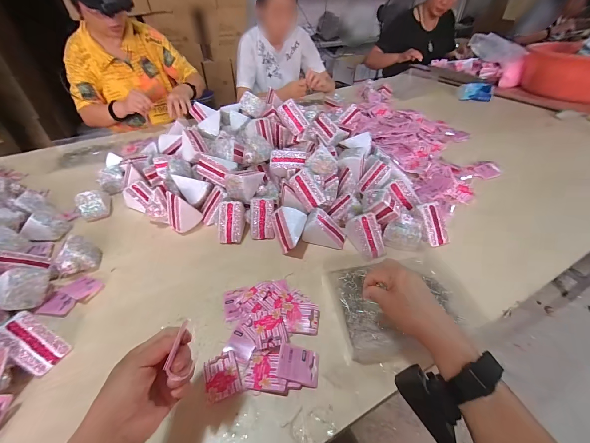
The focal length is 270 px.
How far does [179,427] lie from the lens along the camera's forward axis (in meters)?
0.330

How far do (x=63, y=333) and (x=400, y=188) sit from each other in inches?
27.48

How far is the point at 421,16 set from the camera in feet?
5.602

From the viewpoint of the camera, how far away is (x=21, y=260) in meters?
0.493

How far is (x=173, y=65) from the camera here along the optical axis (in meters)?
1.152

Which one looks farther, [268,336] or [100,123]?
[100,123]

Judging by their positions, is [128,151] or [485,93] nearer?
[128,151]

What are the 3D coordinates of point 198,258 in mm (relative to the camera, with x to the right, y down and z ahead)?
(-199, 77, 551)

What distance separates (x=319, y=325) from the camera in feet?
1.444

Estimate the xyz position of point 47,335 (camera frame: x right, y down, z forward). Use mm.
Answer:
(-363, 167, 390)

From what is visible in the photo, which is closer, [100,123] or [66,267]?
[66,267]

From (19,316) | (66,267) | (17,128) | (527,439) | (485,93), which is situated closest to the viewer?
(527,439)

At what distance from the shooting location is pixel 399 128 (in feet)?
2.762

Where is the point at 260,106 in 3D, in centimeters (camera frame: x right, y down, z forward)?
(-10.2, -34.3, 79.2)

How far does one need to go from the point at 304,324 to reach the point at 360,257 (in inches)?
7.43

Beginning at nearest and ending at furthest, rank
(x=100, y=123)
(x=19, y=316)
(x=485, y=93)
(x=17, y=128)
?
(x=19, y=316)
(x=100, y=123)
(x=485, y=93)
(x=17, y=128)

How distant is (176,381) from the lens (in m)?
0.279

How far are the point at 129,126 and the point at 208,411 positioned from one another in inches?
47.61

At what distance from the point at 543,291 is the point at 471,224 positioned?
1.490 metres

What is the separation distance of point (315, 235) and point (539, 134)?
1110 mm

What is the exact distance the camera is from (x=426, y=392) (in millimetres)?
280

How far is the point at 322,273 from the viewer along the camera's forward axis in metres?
0.512

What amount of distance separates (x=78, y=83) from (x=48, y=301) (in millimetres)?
952
